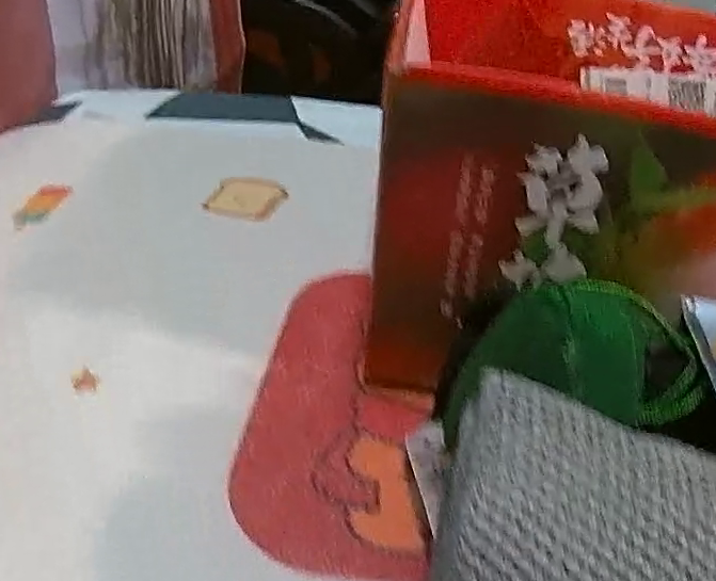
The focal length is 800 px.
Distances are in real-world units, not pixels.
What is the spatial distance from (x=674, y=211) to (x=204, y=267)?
0.732 ft

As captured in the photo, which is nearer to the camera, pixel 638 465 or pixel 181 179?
pixel 638 465

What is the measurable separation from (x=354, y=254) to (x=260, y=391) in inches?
4.48

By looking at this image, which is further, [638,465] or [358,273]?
[358,273]

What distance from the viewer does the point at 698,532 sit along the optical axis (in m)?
0.158

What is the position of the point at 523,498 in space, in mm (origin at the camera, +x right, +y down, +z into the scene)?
(36, 44, 165)

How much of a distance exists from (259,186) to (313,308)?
12.9cm

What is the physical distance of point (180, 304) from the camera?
1.169ft

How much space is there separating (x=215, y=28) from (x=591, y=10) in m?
0.519

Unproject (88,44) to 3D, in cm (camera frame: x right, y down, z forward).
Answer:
(-22.0, -21.3, 62.0)

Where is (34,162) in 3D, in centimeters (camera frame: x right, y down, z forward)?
(-20.6, -8.9, 48.5)

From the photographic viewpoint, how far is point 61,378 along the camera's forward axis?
12.13 inches

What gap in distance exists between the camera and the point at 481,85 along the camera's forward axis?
0.246 meters

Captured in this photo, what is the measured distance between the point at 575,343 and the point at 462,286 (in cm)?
7.8

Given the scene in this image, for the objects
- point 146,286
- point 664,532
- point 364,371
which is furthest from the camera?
point 146,286

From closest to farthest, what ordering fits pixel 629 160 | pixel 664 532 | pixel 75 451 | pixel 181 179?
pixel 664 532, pixel 629 160, pixel 75 451, pixel 181 179

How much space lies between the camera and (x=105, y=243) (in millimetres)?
399

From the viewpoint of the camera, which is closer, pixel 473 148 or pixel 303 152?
pixel 473 148

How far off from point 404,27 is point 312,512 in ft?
0.625

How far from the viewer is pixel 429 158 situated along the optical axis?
26.1 centimetres

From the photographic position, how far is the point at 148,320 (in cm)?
34.4

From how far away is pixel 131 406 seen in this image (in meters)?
0.297

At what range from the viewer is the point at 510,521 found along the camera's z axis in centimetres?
16.2
